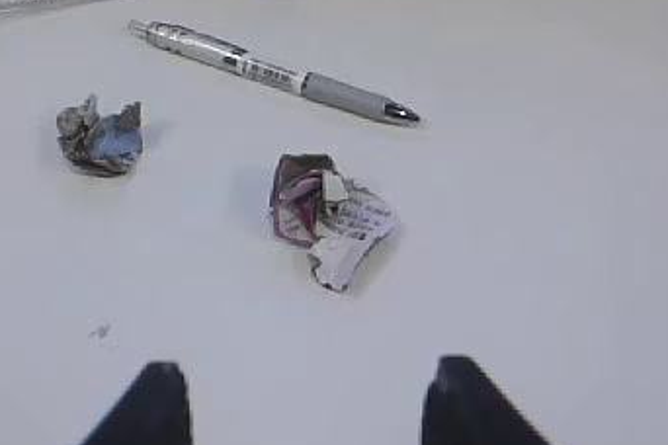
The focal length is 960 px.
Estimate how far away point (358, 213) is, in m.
0.40
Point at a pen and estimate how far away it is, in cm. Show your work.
Pixel: (174, 38)
Edge pixels: (132, 23), (416, 122)
Size in the image = √((416 - 132)² + (122 - 23)²) = 301 px
Real size ≈ 15.0 cm
Depth = focal length · real size / size in the image = 960 · 15.0 / 301 = 47.8 cm
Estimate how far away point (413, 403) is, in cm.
35.5
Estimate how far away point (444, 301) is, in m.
0.38
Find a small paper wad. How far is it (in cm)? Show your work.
Pixel: (327, 213)
Edge pixels: (274, 179), (368, 255)
Size in the image = √((368 - 274)² + (255 - 179)²) = 121 px
Real size ≈ 4.9 cm
Depth = focal length · real size / size in the image = 960 · 4.9 / 121 = 38.9 cm
